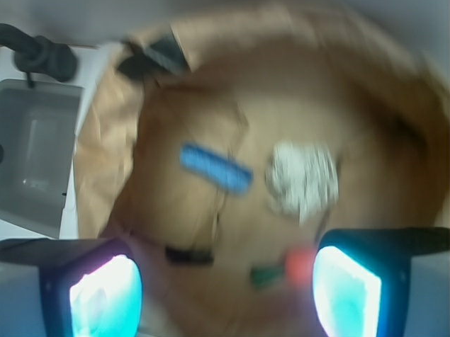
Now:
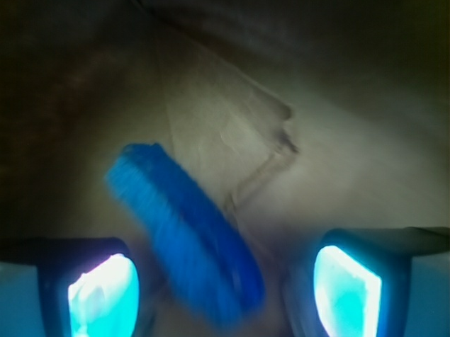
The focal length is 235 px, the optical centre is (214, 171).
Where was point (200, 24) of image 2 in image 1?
[185, 85]
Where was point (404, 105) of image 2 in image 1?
[282, 84]
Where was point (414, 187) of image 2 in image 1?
[303, 114]
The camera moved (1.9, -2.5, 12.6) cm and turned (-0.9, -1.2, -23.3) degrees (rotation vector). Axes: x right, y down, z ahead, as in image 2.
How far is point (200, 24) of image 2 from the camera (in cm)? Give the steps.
Same point in image 1: (185, 85)
Lens distortion: too large to triangulate
Depth by eye ~ 10.4 cm
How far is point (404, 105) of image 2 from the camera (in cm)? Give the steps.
Same point in image 1: (282, 84)
Lens distortion: too large to triangulate
Depth by eye ~ 9.0 cm
